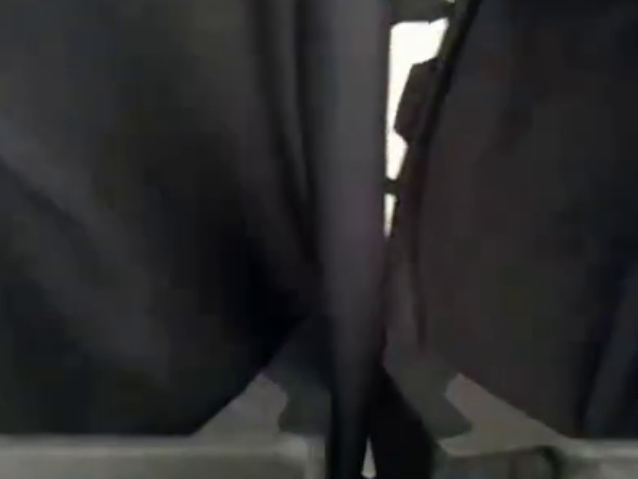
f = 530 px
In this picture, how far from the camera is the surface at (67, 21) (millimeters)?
116 mm or so.

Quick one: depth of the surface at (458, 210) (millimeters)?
Around 160 mm.

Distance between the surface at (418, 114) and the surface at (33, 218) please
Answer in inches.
I'd say 4.1 in.

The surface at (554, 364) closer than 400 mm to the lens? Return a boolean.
True

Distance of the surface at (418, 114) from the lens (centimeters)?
About 15.2 cm.

